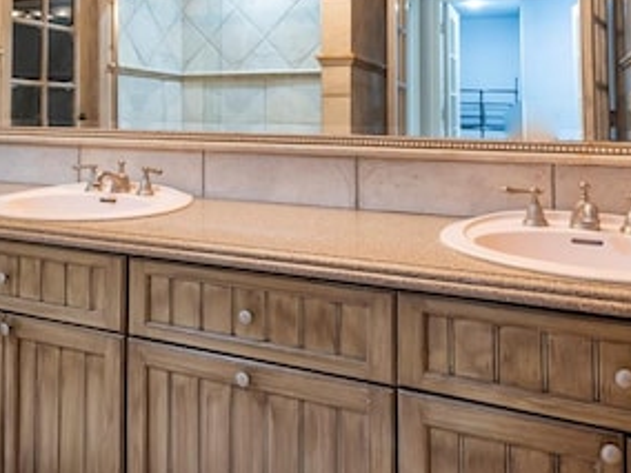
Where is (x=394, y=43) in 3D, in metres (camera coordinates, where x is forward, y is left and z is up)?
(1.75, -0.22, 0.55)

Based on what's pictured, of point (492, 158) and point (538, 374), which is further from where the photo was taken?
point (492, 158)

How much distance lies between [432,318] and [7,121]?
183 cm

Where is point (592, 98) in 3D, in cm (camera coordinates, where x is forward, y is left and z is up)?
(162, -69, 36)

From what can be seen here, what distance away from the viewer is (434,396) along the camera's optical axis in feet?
4.07

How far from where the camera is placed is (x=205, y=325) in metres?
1.38

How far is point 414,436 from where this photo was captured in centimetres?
126

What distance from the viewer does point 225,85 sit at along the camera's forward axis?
1.94 metres

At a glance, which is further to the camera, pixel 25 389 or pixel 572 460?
pixel 25 389

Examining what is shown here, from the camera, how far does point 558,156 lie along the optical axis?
165cm

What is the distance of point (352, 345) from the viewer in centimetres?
128

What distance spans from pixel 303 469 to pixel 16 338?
771 mm

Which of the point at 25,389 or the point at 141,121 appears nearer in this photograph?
the point at 25,389

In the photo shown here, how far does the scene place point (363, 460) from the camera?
4.29 feet

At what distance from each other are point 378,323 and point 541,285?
0.30 meters

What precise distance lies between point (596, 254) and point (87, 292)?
115cm

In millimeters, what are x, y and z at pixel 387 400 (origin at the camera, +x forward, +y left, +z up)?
(1269, -129, -300)

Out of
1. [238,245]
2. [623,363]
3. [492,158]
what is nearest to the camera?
[623,363]

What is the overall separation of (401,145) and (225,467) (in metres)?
0.93

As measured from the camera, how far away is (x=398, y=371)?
49.4 inches

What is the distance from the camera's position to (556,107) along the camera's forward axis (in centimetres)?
165

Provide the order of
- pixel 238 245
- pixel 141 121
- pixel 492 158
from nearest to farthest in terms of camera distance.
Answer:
1. pixel 238 245
2. pixel 492 158
3. pixel 141 121

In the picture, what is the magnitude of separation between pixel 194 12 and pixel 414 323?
1.28 metres
